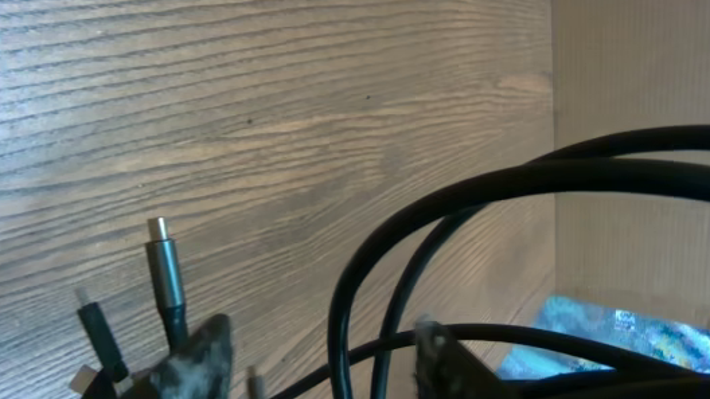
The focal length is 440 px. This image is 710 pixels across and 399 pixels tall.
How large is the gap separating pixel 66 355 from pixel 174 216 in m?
0.09

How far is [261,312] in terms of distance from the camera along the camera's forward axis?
0.32 meters

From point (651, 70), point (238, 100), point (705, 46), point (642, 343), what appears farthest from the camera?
point (642, 343)

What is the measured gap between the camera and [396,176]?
43.4 centimetres

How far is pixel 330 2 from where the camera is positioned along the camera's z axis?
34.5 cm

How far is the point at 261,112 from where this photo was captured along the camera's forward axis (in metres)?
0.30

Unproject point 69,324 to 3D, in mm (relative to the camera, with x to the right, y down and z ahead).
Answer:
(-146, 64, 216)

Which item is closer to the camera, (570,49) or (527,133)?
(527,133)

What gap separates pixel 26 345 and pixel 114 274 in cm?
5.0

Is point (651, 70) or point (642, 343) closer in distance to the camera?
point (651, 70)

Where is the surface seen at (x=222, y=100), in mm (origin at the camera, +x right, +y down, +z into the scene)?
(-86, -64, 276)

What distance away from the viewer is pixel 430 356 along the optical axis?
0.274 feet

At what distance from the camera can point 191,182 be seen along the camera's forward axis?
0.26 meters

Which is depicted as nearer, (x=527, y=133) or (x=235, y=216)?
(x=235, y=216)

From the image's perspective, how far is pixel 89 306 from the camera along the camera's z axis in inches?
8.78

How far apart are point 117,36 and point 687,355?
1.00 metres

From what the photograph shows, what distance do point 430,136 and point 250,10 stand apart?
0.26m

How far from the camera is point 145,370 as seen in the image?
25.0 centimetres

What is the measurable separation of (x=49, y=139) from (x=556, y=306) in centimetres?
96.5

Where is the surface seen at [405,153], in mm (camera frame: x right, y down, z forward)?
(50, -46, 444)

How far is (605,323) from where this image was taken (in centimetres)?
88.8

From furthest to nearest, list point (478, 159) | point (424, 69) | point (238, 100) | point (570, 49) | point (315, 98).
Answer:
point (570, 49), point (478, 159), point (424, 69), point (315, 98), point (238, 100)

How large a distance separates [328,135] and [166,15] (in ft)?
0.50
